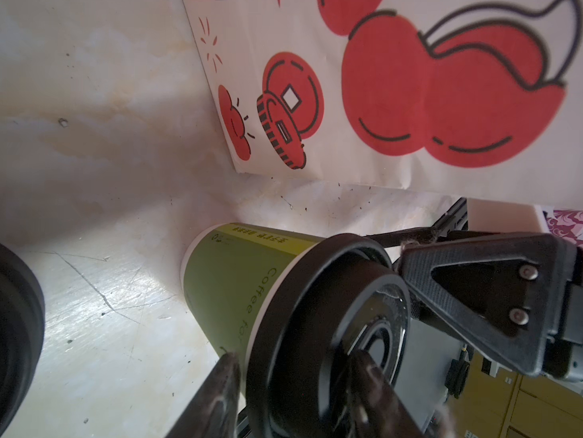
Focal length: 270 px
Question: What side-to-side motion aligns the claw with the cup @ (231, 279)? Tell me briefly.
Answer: Approximately 2.7 cm left.

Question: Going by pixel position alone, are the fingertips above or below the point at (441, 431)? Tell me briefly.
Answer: In the photo, the fingertips are above the point at (441, 431).

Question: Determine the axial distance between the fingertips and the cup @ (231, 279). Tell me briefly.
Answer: 3.9 cm along the approach axis.

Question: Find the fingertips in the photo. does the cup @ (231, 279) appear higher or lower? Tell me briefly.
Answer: In the photo, the cup @ (231, 279) appears higher than the fingertips.

